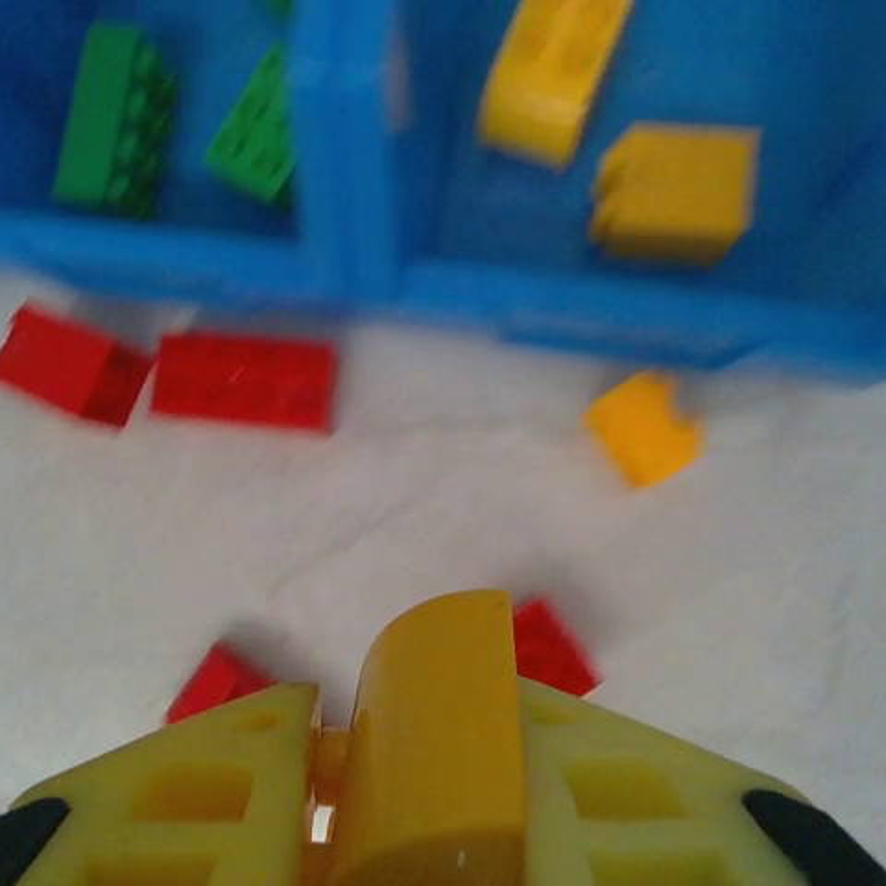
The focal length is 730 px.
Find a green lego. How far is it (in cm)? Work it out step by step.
Position in the image: (126, 91)
Endpoints: (71, 109), (168, 129)
Size in pixels = √((168 - 71)² + (129 - 109)²) = 99 px
Actual size ≈ 3.5 cm
Distance = focal length · actual size / size in pixels = 730 · 3.5 / 99 = 25.8 cm
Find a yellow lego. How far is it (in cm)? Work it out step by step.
Position in the image: (552, 59)
Endpoints: (500, 50), (597, 87)
Size in pixels = √((597 - 500)² + (87 - 50)²) = 104 px
Actual size ≈ 3.3 cm
Distance = focal length · actual size / size in pixels = 730 · 3.3 / 104 = 23.2 cm
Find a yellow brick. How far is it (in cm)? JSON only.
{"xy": [432, 792], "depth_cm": 6.1}
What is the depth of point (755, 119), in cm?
25.1
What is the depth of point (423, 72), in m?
0.201
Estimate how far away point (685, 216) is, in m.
0.221
